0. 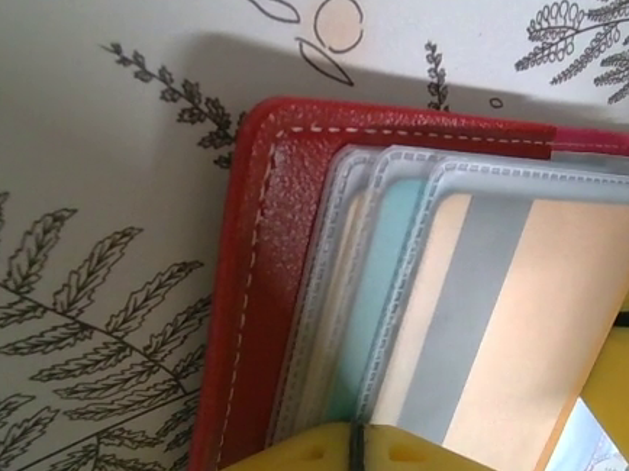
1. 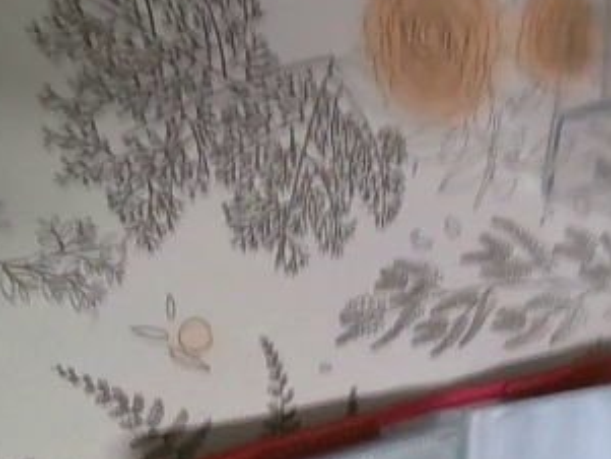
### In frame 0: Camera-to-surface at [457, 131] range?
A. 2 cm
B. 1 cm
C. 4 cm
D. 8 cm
D. 8 cm

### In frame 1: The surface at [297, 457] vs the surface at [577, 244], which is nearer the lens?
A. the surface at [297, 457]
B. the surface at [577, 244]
A. the surface at [297, 457]

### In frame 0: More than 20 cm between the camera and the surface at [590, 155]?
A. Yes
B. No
B. No

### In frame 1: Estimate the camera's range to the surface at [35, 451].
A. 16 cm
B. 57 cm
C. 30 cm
A. 16 cm

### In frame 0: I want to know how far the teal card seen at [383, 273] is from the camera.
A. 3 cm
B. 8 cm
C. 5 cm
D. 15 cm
B. 8 cm

